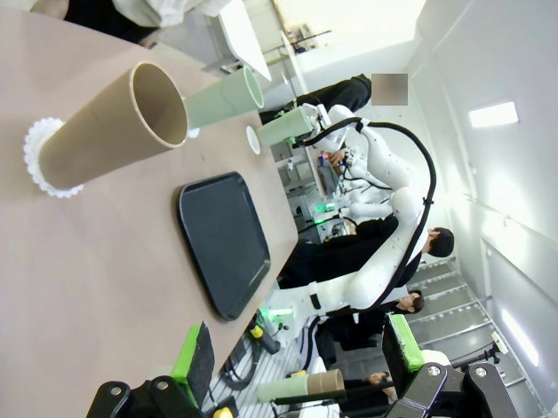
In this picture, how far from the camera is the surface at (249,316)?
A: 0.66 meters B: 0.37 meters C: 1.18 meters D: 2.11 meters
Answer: A
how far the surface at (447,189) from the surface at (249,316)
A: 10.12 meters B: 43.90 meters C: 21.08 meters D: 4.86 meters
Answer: D
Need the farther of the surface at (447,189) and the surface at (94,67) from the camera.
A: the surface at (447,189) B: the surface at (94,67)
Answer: A
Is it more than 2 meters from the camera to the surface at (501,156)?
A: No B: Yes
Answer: B
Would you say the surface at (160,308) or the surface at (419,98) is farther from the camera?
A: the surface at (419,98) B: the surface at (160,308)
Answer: A
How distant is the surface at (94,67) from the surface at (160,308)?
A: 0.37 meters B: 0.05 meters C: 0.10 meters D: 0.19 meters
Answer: A
